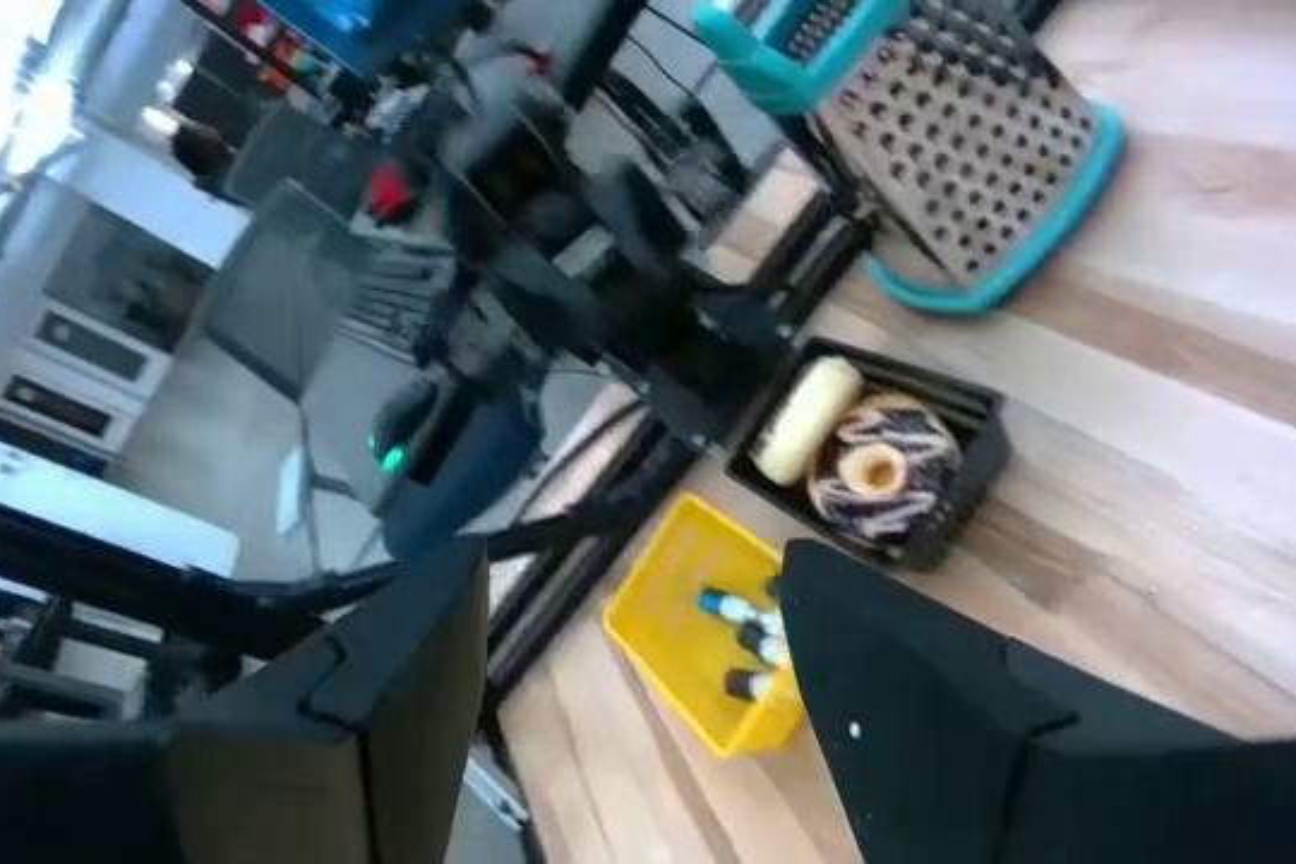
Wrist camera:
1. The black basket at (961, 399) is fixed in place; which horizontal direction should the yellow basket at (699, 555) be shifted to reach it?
right
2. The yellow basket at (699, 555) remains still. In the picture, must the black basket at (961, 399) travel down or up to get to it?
down
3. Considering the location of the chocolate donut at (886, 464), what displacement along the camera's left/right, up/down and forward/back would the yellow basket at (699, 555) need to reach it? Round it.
8 cm to the right, 7 cm up, 12 cm back
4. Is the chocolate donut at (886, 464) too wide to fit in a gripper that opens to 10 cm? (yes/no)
no
